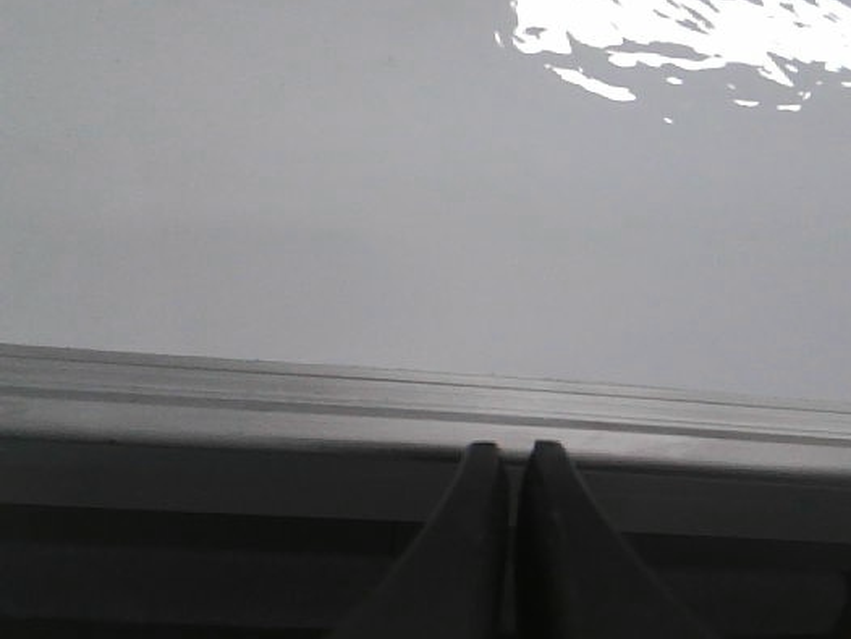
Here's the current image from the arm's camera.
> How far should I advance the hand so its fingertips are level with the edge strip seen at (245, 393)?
5.5 centimetres
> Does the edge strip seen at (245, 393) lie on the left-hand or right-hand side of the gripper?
left
